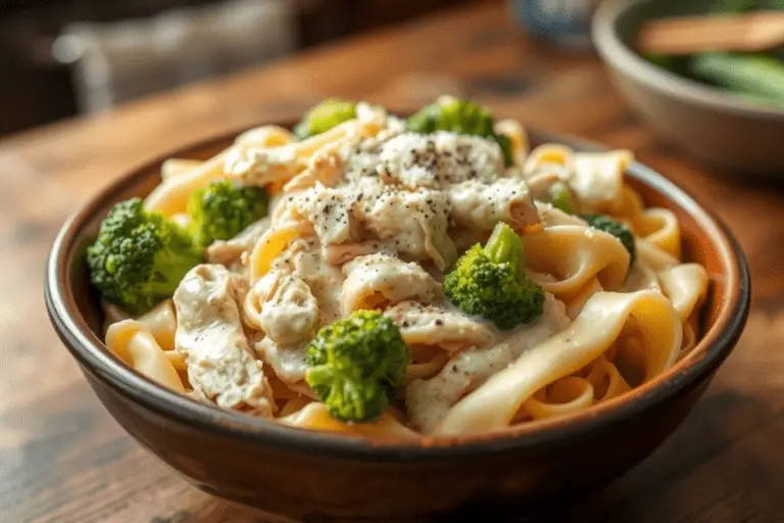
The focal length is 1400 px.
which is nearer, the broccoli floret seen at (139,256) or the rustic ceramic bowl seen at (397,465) The rustic ceramic bowl.
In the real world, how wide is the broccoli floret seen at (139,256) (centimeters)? 3.3 cm.
